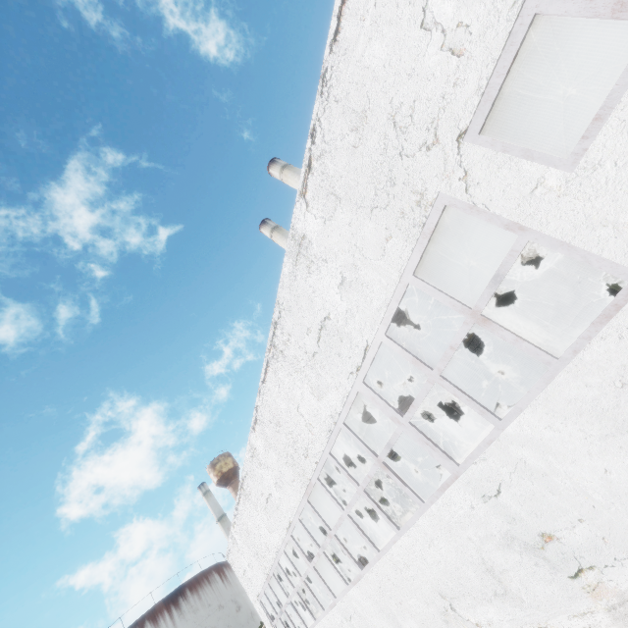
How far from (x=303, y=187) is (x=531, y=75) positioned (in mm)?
7537

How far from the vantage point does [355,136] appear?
16.9 feet

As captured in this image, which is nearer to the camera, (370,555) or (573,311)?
(573,311)

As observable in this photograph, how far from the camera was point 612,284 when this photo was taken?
30.9 ft

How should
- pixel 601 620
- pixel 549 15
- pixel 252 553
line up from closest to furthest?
pixel 549 15 < pixel 601 620 < pixel 252 553

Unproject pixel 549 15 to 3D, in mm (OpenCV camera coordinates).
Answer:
(2468, -3137, 3297)

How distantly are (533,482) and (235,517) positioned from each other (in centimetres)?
1413

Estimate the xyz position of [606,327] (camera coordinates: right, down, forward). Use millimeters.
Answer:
(3325, 150, 3564)

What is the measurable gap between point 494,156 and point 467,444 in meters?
17.0

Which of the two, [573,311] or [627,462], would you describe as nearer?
[627,462]

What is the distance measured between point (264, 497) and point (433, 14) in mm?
13541

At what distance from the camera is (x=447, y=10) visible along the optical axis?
3.83 metres

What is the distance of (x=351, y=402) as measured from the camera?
6969 millimetres

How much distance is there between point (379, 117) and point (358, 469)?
24.0 metres

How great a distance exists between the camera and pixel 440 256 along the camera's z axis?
11.5 m

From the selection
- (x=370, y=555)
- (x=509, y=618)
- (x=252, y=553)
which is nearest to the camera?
(x=509, y=618)

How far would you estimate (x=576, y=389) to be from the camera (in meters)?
3.92

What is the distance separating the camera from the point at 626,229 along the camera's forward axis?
325cm

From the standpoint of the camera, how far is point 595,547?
425 cm

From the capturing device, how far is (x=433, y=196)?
453 cm

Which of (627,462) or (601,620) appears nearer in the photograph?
(627,462)

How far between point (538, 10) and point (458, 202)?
1.99 meters

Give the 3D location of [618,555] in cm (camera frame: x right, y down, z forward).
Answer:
(396, 314, 408)
